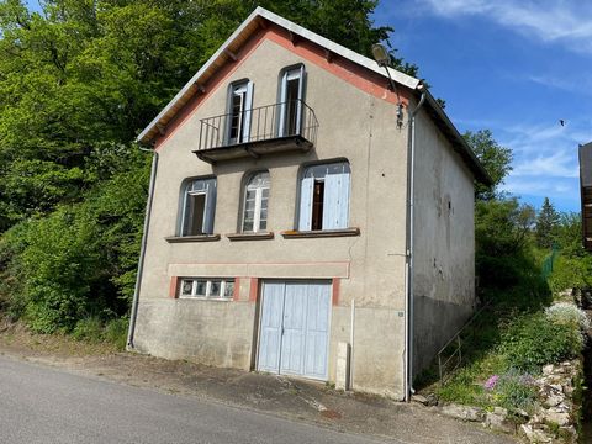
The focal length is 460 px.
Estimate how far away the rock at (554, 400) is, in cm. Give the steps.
Edge pixels: (545, 400), (563, 400)
Real span ≈ 31.2 cm
Apparent span = 563 - 545 = 18 px
Depth = focal length × real span / apparent span = 460 × 31.2 / 18 = 797.3 cm
